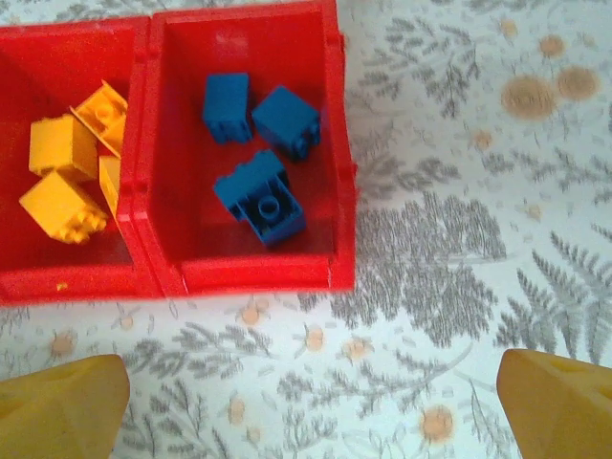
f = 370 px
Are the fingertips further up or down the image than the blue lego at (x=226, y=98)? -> In the image, the fingertips appear further down.
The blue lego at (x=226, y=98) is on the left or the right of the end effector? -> With respect to the fingers, the blue lego at (x=226, y=98) is located on the left.
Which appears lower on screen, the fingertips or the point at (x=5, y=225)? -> In the image, the fingertips appear lower than the point at (x=5, y=225).
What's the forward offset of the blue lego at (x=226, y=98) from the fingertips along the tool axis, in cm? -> The gripper's remaining advance to be level with the blue lego at (x=226, y=98) is 21.7 cm.
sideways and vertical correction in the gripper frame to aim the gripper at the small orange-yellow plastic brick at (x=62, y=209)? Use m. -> In the gripper frame, pointing the fingers straight at the small orange-yellow plastic brick at (x=62, y=209) calls for a shift of 0.169 m left and 0.024 m down.
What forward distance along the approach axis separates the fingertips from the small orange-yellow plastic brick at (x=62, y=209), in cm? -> Along the gripper's pointing direction, the small orange-yellow plastic brick at (x=62, y=209) lies ahead of the fingertips by 16.8 cm.
